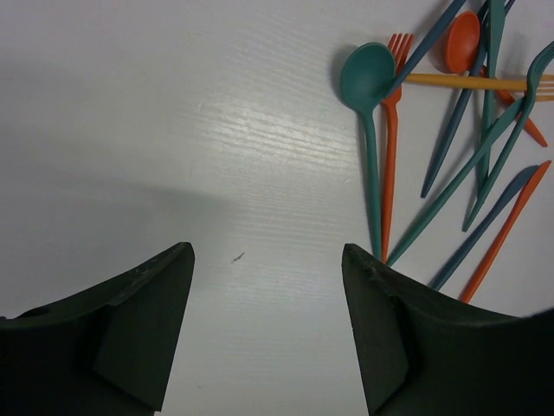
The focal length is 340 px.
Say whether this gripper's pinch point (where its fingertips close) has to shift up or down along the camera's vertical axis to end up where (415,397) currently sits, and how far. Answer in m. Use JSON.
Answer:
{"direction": "down", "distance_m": 0.024}

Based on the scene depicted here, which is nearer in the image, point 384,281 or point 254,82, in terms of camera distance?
point 384,281

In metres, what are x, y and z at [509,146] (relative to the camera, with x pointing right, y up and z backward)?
(0.196, 0.056, -0.284)

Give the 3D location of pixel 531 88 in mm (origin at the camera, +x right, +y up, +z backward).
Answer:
(205, 101, -272)

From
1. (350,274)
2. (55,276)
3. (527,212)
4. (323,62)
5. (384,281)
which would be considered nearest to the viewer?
(384,281)

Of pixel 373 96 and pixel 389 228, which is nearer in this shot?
pixel 373 96

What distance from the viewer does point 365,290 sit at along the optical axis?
109 mm

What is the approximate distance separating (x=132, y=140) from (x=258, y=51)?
0.095 meters

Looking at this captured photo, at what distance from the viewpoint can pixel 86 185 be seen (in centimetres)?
19.5

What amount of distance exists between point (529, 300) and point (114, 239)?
16.66 inches

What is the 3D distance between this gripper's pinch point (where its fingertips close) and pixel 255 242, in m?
0.092

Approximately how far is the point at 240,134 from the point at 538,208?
1.045 feet

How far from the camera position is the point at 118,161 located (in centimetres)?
19.8

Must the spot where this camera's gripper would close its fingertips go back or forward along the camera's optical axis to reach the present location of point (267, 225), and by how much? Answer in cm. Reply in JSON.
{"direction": "forward", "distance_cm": 9.1}

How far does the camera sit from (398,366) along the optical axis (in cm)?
8.0

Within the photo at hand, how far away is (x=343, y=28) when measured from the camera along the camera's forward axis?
0.226m

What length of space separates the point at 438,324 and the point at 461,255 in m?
0.290

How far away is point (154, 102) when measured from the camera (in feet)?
0.648

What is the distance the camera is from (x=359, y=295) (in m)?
0.117

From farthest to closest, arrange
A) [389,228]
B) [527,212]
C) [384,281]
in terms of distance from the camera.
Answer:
[527,212] > [389,228] > [384,281]

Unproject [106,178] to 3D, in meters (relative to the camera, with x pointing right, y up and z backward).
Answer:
(-0.102, 0.020, -0.198)

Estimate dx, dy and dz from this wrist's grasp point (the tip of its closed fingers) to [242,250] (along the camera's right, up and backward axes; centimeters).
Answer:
(-2.0, -1.1, -9.0)

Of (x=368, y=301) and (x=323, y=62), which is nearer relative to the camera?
(x=368, y=301)

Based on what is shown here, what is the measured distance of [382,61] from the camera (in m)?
0.226

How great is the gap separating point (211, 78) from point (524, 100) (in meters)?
0.255

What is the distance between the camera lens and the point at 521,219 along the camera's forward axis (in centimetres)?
33.7

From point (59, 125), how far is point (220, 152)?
9.0cm
